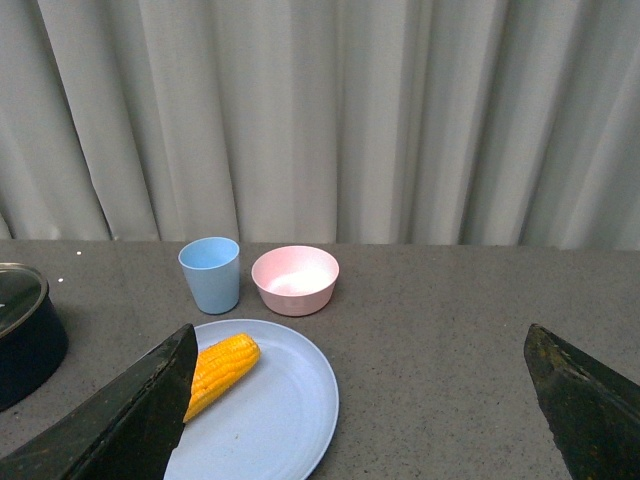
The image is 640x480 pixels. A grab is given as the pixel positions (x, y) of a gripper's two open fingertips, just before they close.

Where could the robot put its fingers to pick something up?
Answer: [[177, 277], [246, 265]]

